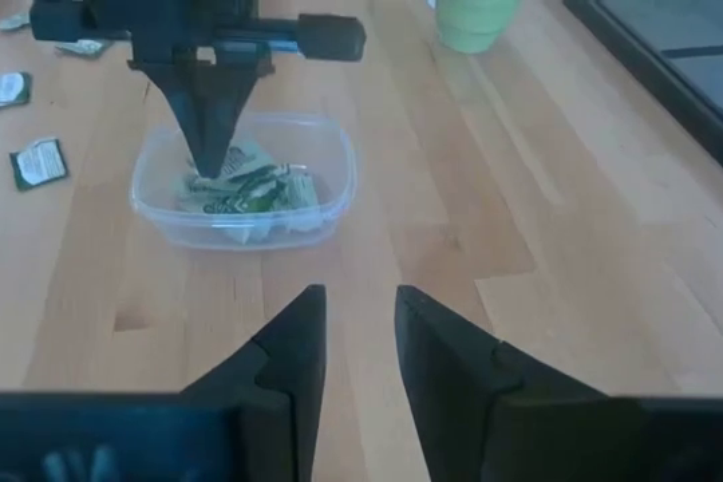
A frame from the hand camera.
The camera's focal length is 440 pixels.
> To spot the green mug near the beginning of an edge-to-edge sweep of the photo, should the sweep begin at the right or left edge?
right
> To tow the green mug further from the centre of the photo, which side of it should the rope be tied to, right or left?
right
